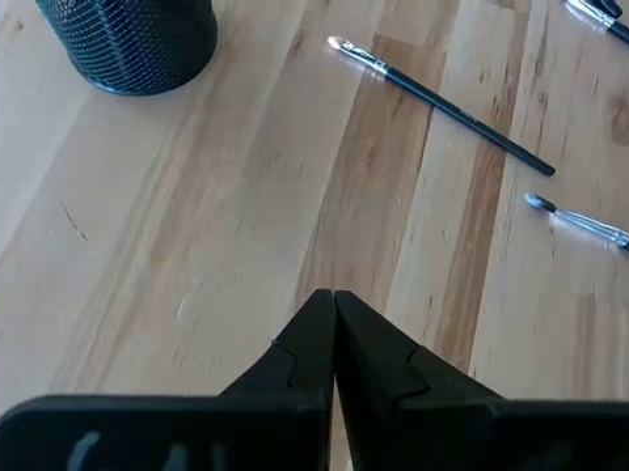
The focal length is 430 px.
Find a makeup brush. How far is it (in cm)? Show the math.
Location: (340, 43)
Opposite edges: (331, 38), (554, 172)
Apparent size = sqrt((554 - 331)**2 + (172 - 38)**2) = 260 px
Real size ~ 14.3 cm
Distance = focal length * real size / apparent size = 430 * 14.3 / 260 = 23.6 cm
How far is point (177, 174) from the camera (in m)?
0.211
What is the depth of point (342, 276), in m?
0.202
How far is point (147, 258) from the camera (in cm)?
19.7
